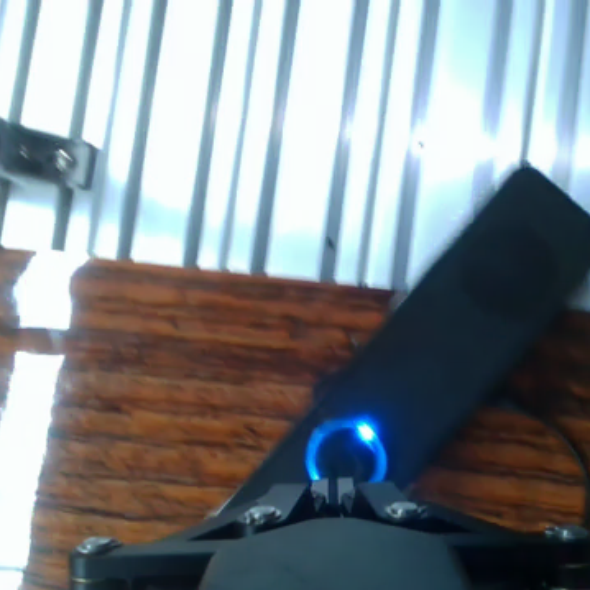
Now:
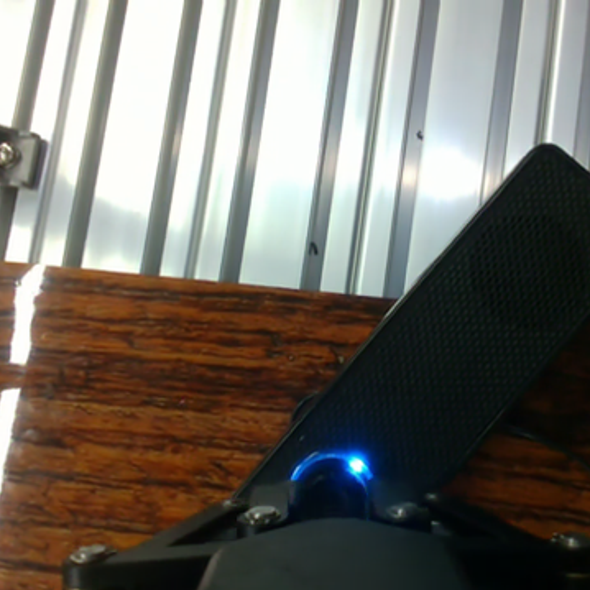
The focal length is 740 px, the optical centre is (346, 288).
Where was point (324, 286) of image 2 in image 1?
[339, 274]
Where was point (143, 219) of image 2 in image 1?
[184, 215]
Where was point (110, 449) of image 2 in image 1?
[159, 415]
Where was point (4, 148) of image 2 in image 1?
[61, 155]
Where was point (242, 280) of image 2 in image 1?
[269, 267]
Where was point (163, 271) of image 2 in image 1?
[201, 260]
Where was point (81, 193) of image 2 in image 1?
[129, 192]
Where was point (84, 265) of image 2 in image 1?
[134, 256]
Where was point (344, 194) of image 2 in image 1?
[355, 194]
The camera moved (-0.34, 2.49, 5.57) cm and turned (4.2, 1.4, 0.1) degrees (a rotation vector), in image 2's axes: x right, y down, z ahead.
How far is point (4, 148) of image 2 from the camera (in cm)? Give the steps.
In image 1: (61, 155)
Lens distortion: small
Corrected for the turn = (61, 155) rotated by (-4.2, -1.4, -0.1) degrees = (43, 210)
Parallax in y = 210 - 148 = 62 px
Pixels from centre = 210 - 288 = -78 px
Depth = (focal length * move down - pixels from centre * move ahead) / parallax = (740 * 2.49 - (-78) * 5.57) / 62 = (1842.6 - (-434.46)) / 62 = 2277.06 / 62 = 36.7 cm
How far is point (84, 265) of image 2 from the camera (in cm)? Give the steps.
In image 1: (134, 256)
Lens distortion: small
Corrected for the turn = (134, 256) rotated by (-4.2, -1.4, -0.1) degrees = (114, 311)
Parallax in y = 311 - 265 = 46 px
Pixels from centre = 311 - 288 = 23 px
Depth = (focal length * move down - pixels from centre * move ahead) / parallax = (740 * 2.49 - 23 * 5.57) / 46 = (1842.6 - 128.11) / 46 = 1714.49 / 46 = 37.3 cm
